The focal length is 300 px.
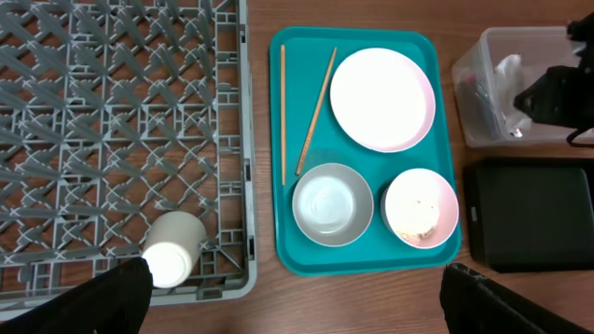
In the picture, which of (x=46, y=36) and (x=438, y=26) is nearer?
(x=46, y=36)

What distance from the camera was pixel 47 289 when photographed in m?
0.39

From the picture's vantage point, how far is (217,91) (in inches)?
18.75

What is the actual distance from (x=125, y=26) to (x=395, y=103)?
0.44 m

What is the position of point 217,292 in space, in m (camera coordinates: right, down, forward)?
(-0.095, 0.151, 0.363)

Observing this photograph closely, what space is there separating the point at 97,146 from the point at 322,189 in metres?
0.34

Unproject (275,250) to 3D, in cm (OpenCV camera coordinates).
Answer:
(-3.3, 12.7, 46.1)

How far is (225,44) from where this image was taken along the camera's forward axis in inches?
19.59

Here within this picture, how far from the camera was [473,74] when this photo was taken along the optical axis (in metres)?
0.51

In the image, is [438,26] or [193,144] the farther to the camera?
[438,26]

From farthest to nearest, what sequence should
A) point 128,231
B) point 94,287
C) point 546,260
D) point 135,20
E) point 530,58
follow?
point 530,58
point 546,260
point 135,20
point 128,231
point 94,287

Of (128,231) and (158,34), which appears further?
(158,34)

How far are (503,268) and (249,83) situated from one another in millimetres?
506

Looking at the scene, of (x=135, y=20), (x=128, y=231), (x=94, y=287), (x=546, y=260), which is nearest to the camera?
(x=94, y=287)

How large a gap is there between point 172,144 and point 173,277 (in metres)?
0.20

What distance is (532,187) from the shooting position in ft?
1.79

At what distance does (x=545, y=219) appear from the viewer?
0.54 meters

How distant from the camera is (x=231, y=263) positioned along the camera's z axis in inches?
17.18

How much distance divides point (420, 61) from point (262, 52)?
289 mm

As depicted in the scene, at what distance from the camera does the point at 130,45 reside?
475 millimetres

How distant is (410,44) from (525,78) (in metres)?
0.24

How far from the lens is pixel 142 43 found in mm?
466

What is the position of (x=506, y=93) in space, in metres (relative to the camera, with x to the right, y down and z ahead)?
(0.374, -0.130, 0.535)
